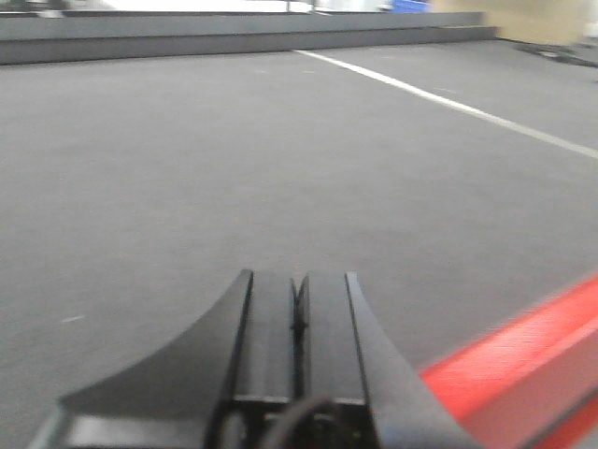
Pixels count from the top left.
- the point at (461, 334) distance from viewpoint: 11in
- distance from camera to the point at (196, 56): 41in
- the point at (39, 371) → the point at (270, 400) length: 9in
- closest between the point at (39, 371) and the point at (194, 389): the point at (194, 389)
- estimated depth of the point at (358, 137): 25in
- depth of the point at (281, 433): 3in
